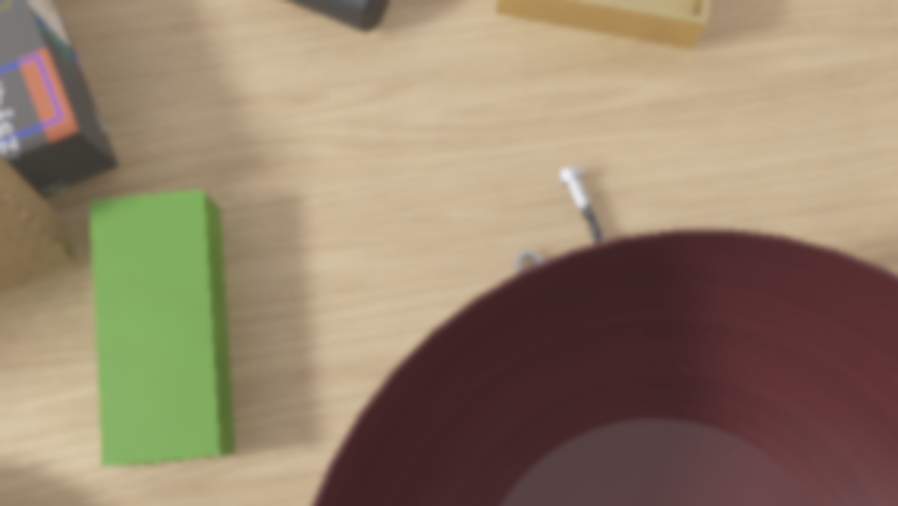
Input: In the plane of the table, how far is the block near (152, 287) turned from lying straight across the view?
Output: approximately 84 degrees
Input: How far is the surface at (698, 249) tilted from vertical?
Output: approximately 6 degrees
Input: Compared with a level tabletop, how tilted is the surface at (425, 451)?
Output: approximately 53 degrees
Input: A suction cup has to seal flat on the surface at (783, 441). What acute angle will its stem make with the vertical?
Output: approximately 36 degrees
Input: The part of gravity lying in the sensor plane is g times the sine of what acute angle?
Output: approximately 11 degrees
